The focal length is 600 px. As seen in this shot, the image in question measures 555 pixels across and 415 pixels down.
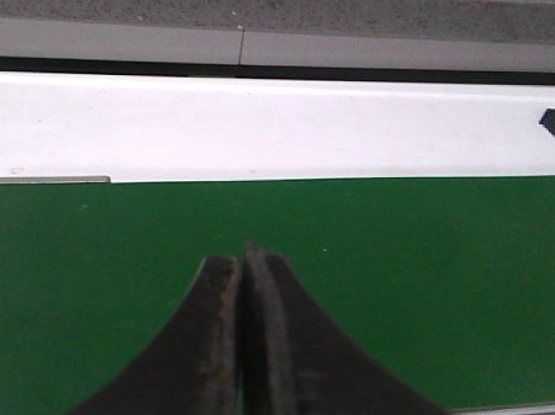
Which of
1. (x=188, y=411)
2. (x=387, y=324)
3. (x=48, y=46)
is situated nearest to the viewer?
(x=188, y=411)

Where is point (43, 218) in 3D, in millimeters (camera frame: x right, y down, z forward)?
(-134, 6, 341)

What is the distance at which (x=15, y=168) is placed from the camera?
0.45 m

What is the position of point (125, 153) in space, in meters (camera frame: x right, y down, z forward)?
(-0.122, -0.043, 0.475)

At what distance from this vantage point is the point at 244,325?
0.392 ft

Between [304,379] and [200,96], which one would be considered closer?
[304,379]

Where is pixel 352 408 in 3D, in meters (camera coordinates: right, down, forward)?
(0.008, 0.022, 0.069)

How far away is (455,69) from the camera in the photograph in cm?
59.8

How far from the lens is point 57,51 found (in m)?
0.51

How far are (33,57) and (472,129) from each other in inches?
15.67

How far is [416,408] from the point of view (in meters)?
0.07

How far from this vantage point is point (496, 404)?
1.037 feet

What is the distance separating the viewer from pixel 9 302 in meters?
0.31

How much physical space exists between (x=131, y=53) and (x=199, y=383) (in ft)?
1.62

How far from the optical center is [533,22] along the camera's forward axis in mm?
542

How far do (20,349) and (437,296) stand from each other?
0.22 meters

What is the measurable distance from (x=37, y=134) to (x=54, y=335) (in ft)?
0.74

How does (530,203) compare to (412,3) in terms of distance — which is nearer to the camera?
(530,203)

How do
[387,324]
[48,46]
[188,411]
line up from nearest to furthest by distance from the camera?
[188,411], [387,324], [48,46]

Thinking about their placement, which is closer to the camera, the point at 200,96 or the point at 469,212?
the point at 469,212

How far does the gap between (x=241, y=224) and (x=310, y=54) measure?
253 mm

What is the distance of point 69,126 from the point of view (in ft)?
1.58

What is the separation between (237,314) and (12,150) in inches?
15.99
